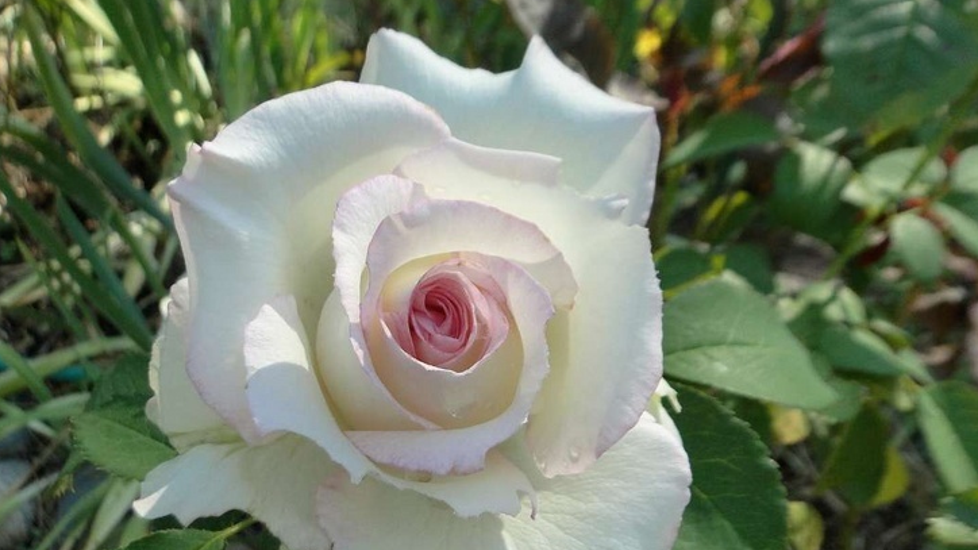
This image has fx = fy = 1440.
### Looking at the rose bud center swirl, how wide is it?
about 0.7 in

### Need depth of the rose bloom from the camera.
about 9.2 in

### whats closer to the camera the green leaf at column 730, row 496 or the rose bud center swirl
the rose bud center swirl

